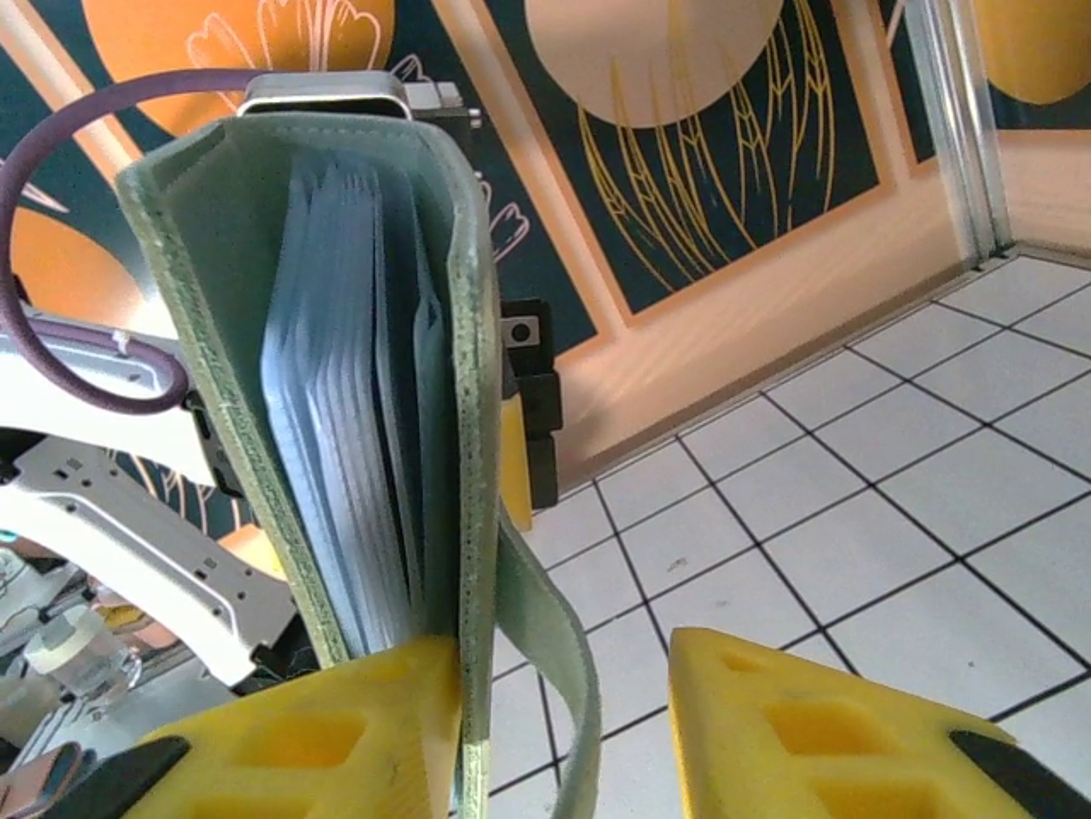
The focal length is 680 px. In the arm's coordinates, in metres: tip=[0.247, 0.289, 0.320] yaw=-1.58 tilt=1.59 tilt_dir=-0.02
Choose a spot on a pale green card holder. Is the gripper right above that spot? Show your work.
Pale green card holder: pixel (207, 197)
Going straight down, the gripper lands at: (560, 665)
Error right in the image ≈ -0.005 m
Error up in the image ≈ -0.003 m
Image right, in the arm's axes = (cos(yaw), sin(yaw)) = (cos(-1.58), sin(-1.58)) = (-0.009, -1.000)
Image up, in the arm's axes = (-sin(yaw), cos(yaw)) = (1.000, -0.009)
Move = error right × image right + error up × image up = -0.005 × (-0.009, -1.000) + (-0.003) × (1.000, -0.009) = (-0.003, 0.005) m
New position = tip + move = (0.247, 0.289) + (-0.003, 0.005) = (0.244, 0.294) m
Length of the move = √((-0.003)² + 0.005²) = 0.006 m
Lined up (within 0.02 m)? 0.006 < 0.02, so yes
